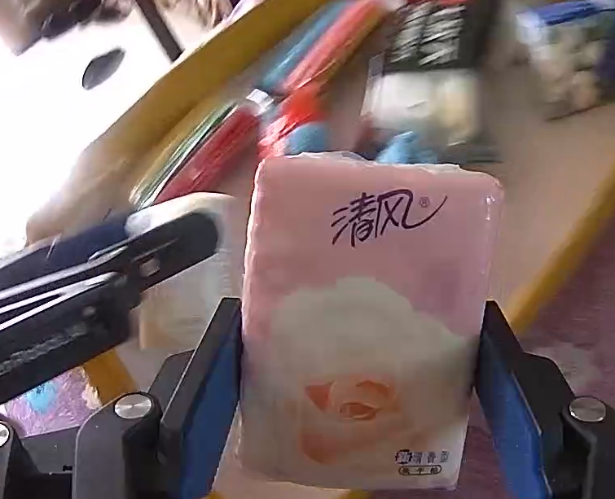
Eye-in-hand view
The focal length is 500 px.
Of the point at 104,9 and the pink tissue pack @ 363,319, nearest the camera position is the pink tissue pack @ 363,319.
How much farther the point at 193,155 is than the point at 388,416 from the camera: 15.4 cm.
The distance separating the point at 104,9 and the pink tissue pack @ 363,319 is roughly 281.9 cm.
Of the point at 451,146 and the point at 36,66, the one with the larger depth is the point at 36,66.
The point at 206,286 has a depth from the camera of 20.4 cm.
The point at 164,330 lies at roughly 20.4 cm from the camera.
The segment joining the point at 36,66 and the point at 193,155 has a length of 262.9 cm.
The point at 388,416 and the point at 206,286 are 11.8 cm apart.
